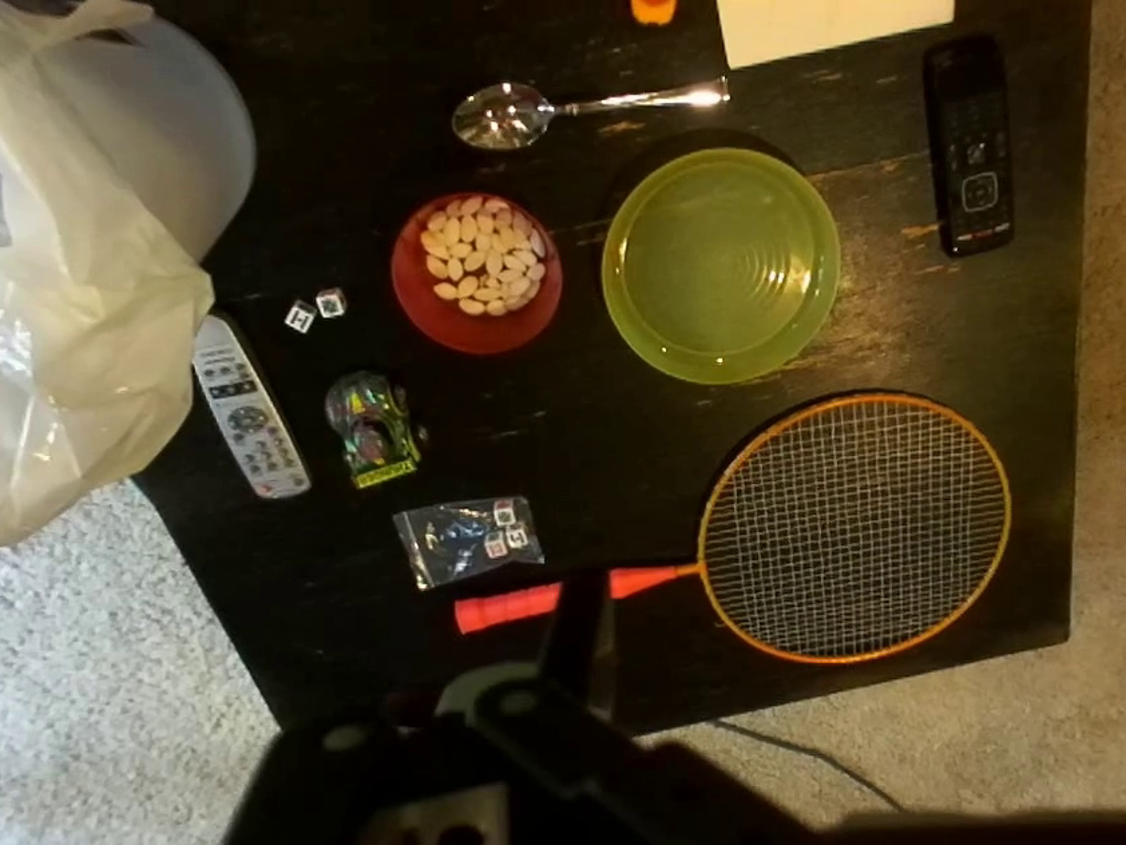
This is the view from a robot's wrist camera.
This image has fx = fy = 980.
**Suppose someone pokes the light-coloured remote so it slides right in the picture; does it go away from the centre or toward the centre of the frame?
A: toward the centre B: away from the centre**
A

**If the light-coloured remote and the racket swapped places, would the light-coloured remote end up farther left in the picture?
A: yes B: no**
B

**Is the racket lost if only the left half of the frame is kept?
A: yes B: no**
A

